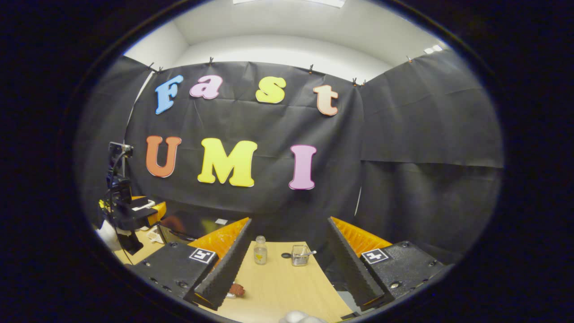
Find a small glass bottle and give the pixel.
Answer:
[259, 255]

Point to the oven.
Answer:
(188, 224)

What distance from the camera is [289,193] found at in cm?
83.7

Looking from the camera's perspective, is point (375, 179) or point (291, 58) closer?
point (375, 179)

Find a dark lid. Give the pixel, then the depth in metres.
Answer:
(285, 255), 0.605 metres

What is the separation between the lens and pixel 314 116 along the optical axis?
2.863ft

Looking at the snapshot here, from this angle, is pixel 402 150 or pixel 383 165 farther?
pixel 383 165

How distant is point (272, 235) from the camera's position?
81.7 centimetres

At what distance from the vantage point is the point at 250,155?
0.82 meters

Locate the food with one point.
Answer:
(236, 289)

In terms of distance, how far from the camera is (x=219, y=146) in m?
0.79

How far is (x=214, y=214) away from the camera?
2.493ft

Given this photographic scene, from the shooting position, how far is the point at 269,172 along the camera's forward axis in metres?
0.83

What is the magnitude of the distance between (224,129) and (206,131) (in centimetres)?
12.3

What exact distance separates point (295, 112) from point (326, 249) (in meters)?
1.12

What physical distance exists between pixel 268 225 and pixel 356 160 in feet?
2.43

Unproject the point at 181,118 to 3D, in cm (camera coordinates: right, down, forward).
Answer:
(-70.5, -35.3, 72.2)

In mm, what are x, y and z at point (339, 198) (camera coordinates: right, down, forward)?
(340, 243, 868)

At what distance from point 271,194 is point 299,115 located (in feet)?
1.90

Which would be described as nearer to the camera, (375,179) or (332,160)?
(375,179)

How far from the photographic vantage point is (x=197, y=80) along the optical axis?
0.74 metres
